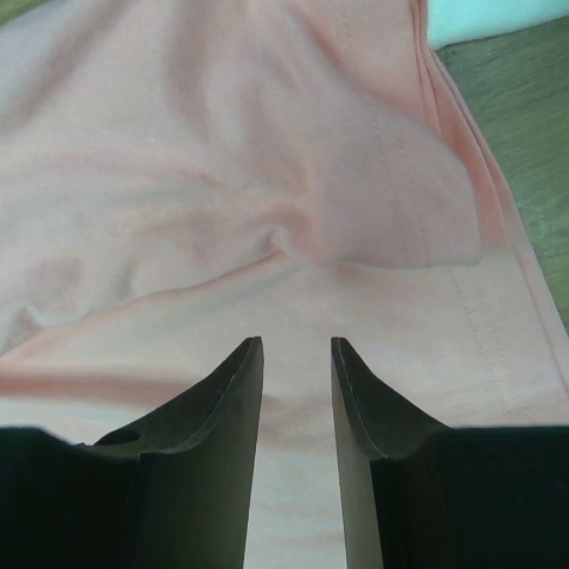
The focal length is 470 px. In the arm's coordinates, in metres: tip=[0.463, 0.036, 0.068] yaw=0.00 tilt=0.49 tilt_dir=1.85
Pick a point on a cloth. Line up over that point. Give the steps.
Cloth: pixel (174, 180)
Where the gripper would land: (316, 286)
Gap right in the picture ≈ -0.055 m
Gap up in the picture ≈ 0.044 m
Picture right, in the arm's axes = (cos(yaw), sin(yaw)) = (cos(0.00), sin(0.00)) = (1.000, 0.000)
Picture up, in the arm's axes = (-sin(yaw), cos(yaw)) = (0.000, 1.000)
Move = gap right * picture right + gap up * picture up = -0.055 * (1.000, 0.000) + 0.044 * (0.000, 1.000) = (-0.055, 0.044) m
Target = tip + move = (0.463, 0.036) + (-0.055, 0.044) = (0.408, 0.080) m
Distance to move = sqrt((-0.055)^2 + 0.044^2) = 0.070 m
Already lined up (within 0.02 m)? 0.070 >= 0.02, so no
